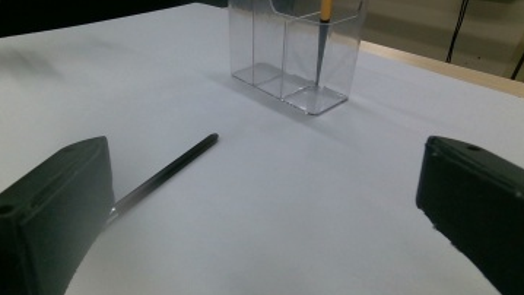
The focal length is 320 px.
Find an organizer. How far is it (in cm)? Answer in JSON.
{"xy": [278, 28], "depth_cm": 28.3}
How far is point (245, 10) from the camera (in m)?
0.308
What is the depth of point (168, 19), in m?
0.587
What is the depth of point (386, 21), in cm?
144.6
